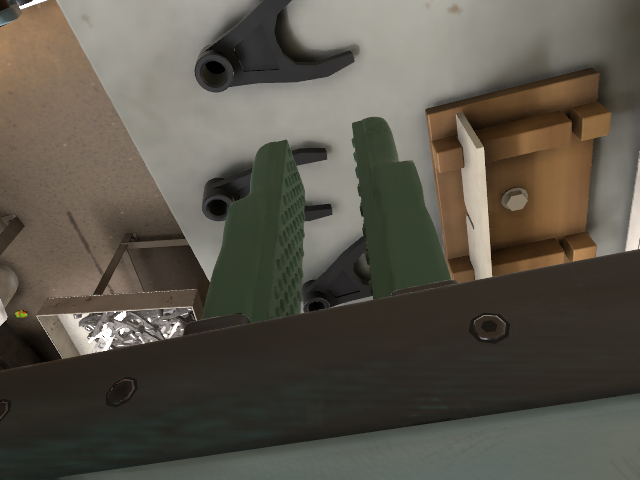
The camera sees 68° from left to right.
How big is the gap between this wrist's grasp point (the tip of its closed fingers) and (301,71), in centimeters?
8.7

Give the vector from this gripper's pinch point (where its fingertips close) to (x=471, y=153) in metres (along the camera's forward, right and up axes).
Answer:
(0.065, 0.066, 0.013)

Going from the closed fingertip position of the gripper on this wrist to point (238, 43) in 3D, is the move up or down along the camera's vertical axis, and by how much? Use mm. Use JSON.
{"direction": "up", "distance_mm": 61}

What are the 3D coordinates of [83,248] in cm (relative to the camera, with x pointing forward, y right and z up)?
(133.1, -65.9, -2.4)

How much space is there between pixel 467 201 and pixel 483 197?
36 millimetres

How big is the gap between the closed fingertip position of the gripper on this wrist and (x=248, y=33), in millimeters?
92

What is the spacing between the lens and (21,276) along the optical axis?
1.392 m

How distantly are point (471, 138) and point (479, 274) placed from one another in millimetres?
87

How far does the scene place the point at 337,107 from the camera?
23.9 centimetres

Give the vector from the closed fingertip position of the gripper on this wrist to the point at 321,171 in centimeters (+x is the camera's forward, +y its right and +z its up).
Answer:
(11.0, -0.1, 1.1)

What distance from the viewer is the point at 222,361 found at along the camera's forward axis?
0.066 meters

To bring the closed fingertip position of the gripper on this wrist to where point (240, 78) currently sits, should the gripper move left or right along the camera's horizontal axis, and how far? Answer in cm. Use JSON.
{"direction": "left", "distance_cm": 3.8}

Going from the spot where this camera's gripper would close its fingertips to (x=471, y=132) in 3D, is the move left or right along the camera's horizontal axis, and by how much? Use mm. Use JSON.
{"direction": "right", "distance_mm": 66}

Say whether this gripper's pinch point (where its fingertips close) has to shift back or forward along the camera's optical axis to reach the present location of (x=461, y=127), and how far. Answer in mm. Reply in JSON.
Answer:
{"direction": "forward", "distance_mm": 75}

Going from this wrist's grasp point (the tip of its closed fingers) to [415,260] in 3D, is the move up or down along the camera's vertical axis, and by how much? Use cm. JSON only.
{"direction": "down", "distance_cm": 3.0}

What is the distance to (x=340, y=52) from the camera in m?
0.222

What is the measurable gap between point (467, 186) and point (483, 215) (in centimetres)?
2.6

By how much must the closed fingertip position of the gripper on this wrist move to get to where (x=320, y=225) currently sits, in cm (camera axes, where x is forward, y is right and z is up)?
(13.2, -0.2, -1.7)

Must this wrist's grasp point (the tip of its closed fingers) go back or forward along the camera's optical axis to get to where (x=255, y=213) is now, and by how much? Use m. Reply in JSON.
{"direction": "back", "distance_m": 0.034}

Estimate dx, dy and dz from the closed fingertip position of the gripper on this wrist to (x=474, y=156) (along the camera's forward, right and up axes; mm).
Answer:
(59, 66, 11)
